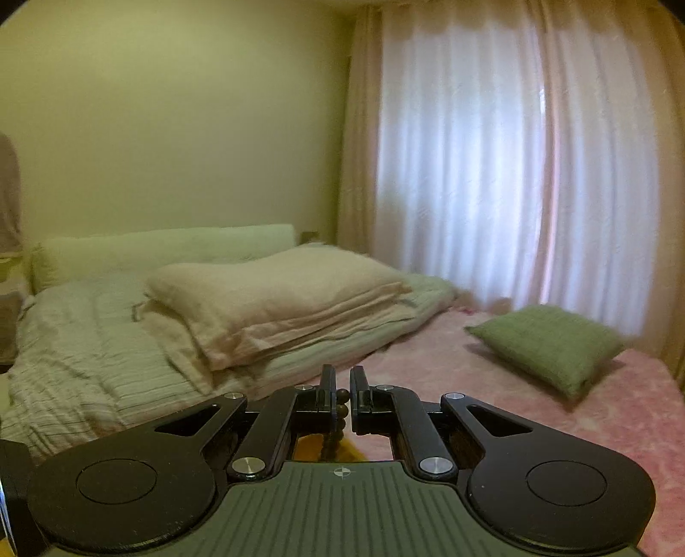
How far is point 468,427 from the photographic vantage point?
7.0 centimetres

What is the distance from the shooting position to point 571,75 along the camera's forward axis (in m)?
1.150

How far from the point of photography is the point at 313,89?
1.986 meters

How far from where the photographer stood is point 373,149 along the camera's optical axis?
207.7 centimetres

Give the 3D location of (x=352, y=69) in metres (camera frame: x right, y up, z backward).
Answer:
(0.094, 1.811, -2.097)

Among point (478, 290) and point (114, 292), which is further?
point (478, 290)

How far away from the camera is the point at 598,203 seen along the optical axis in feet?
4.090

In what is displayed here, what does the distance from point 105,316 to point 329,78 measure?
225.8 centimetres

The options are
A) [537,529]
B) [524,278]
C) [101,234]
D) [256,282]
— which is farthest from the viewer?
[524,278]

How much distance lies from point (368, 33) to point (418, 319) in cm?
233.7

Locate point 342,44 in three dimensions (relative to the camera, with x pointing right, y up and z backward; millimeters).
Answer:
(15, 2081, -2047)

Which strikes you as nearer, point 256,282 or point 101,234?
point 256,282

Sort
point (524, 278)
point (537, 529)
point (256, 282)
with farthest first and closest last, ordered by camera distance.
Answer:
point (524, 278), point (256, 282), point (537, 529)

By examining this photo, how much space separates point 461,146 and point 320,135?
1018mm

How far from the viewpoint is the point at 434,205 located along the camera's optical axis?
191.4 cm

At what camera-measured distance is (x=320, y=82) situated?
2.005 metres

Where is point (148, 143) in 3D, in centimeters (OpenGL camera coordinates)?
(-100.4, 79.5, -131.1)

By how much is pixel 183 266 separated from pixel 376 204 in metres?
1.658

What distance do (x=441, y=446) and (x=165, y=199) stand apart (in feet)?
5.867

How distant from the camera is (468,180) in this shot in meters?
1.747

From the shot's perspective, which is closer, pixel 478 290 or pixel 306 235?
pixel 478 290

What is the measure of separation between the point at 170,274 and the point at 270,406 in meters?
0.745

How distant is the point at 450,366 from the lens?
85.2cm
